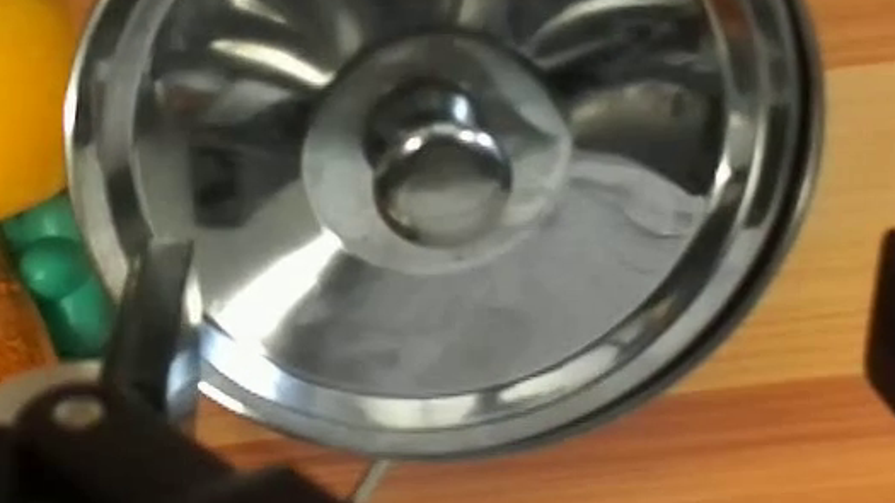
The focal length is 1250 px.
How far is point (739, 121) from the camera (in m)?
0.164
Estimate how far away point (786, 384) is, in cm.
23.3
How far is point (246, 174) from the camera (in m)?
0.172
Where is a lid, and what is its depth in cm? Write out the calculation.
Location: (447, 80)
Endpoints: (67, 119), (819, 119)
Size in pixels = 819 - 67 = 752 px
True size: about 10.0 cm
Distance = focal length * true size / size in pixels = 1250 * 10.0 / 752 = 16.6 cm
